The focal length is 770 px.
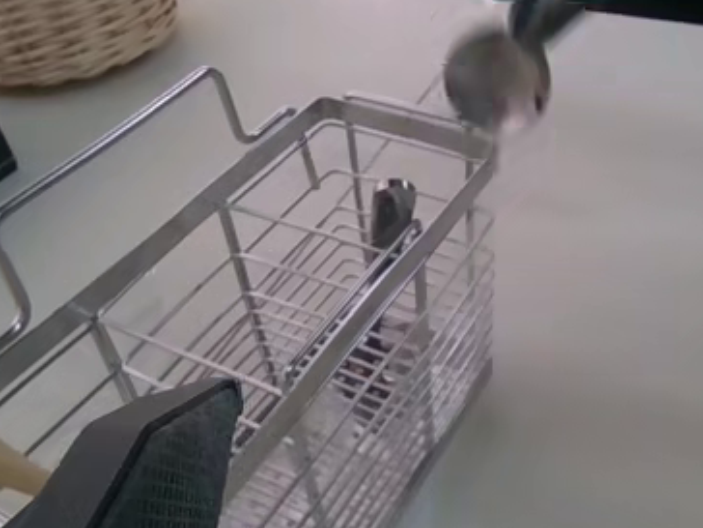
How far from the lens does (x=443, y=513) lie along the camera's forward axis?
31.6 centimetres

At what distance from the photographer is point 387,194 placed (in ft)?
0.764

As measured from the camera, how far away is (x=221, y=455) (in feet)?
0.308

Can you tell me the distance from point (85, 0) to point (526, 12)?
1.494ft

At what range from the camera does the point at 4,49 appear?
0.607 meters

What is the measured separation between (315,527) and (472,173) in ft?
0.456

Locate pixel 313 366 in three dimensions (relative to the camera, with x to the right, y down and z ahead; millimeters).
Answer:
(-10, 28, 207)

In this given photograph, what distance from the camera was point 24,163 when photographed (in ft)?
1.852

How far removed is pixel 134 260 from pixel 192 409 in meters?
0.173

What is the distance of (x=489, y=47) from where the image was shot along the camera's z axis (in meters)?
0.247

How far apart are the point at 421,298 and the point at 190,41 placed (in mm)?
499

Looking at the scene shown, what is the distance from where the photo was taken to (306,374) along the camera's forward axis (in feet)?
0.669

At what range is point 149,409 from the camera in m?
0.085

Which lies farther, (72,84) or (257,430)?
(72,84)

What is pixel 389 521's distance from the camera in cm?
31.3

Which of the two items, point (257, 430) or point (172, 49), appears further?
point (172, 49)

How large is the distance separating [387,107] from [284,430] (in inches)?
5.80

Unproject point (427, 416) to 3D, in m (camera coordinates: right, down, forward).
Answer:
(0.031, 0.063, 0.313)

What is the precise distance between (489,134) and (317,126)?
2.98 inches

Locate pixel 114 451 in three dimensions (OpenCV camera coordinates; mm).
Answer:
(-22, 18, 74)
